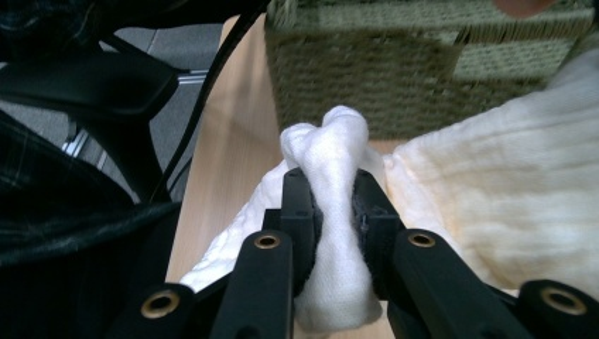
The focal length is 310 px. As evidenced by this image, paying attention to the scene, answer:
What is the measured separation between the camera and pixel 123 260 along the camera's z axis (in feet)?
1.041

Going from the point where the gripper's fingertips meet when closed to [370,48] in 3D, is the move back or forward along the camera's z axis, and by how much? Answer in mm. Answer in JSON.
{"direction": "forward", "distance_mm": 115}

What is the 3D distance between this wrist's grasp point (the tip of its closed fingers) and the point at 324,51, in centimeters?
15.1

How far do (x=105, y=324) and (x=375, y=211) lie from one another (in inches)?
12.40

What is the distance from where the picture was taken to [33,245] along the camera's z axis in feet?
0.885

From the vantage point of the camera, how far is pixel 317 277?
0.083 meters

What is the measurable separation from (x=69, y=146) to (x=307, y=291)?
4.742 feet

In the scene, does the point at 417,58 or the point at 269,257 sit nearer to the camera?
the point at 269,257

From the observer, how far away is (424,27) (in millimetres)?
215

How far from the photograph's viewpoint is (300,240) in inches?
3.08

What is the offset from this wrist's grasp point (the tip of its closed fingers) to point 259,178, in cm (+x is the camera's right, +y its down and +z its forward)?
(-4.7, 0.2, 18.1)

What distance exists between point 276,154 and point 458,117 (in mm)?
174

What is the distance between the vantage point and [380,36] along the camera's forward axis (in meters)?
0.219

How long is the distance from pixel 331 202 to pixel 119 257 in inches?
12.23

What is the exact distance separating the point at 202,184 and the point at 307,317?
23.5 cm

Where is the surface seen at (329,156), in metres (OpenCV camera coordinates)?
(0.010, -0.004, 0.100)

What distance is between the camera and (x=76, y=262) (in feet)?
0.948

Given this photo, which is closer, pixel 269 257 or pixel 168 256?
pixel 269 257

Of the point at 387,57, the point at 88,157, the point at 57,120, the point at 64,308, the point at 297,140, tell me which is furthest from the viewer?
the point at 57,120

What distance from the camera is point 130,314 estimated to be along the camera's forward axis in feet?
0.176

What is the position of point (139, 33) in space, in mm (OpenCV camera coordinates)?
(-841, -716, 1605)

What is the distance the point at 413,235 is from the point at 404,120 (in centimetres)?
22.9

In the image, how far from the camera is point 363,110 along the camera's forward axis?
0.897 ft

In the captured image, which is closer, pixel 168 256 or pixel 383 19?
pixel 168 256

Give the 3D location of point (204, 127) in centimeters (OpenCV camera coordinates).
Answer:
(-10.3, -4.5, 33.5)

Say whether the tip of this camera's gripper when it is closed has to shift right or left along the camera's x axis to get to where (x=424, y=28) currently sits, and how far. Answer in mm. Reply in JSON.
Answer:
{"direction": "right", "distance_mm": 80}

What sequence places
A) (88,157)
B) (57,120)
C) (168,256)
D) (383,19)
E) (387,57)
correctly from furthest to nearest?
1. (57,120)
2. (88,157)
3. (383,19)
4. (168,256)
5. (387,57)
